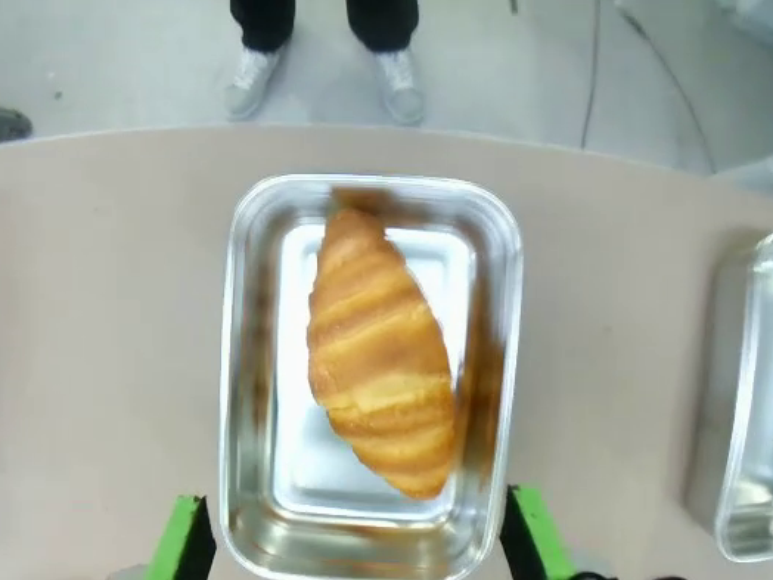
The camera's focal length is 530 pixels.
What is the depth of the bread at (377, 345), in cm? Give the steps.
Actual size ≈ 6.2 cm
Endpoints: (309, 357), (441, 335)
Size in the image = √((441 - 309)² + (357 - 335)²) = 134 px
Depth = focal length × actual size / size in the image = 530 × 6.2 / 134 = 24.5 cm
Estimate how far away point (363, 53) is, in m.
1.10
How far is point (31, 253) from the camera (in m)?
0.29
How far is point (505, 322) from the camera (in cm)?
22.6
